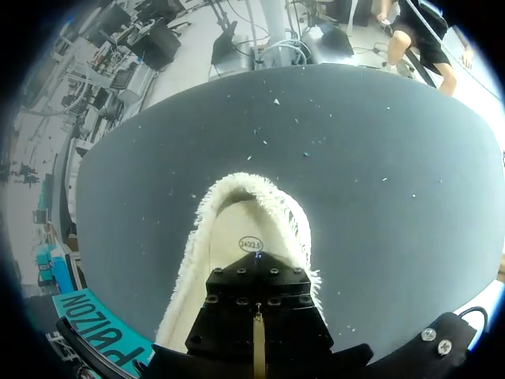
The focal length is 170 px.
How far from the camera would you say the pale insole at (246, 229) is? Depth: 4.2 inches.
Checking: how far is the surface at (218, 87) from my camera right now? 6.2 inches, roughly.
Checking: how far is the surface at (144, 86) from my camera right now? The camera is 44.5 inches from the surface at (144, 86).
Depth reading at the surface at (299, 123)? That's 5.2 inches.
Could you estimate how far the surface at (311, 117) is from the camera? About 5.2 inches.
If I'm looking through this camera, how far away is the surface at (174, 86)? About 45.4 inches.
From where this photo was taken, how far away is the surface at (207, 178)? It's about 5.8 inches away.
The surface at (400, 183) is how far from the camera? It's roughly 4.3 inches from the lens.
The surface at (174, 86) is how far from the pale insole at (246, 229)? Somewhere around 64.7 inches.
